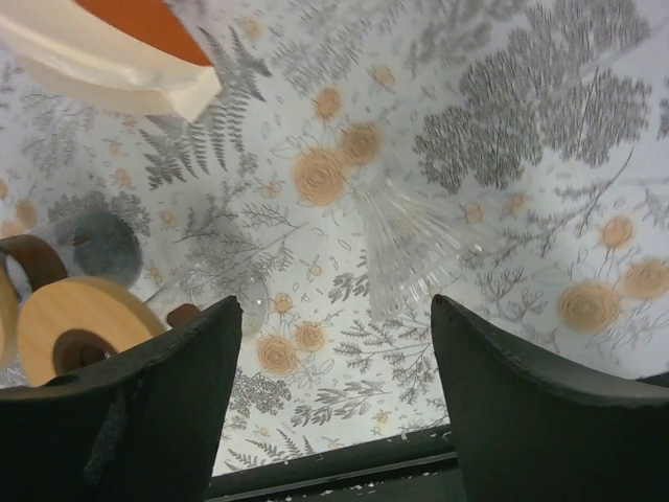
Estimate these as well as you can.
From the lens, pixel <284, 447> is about 0.414 m away.
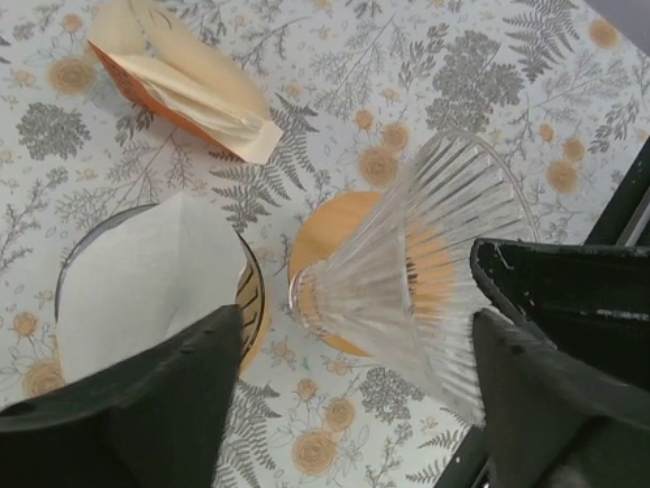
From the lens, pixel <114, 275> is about 0.279 m away.
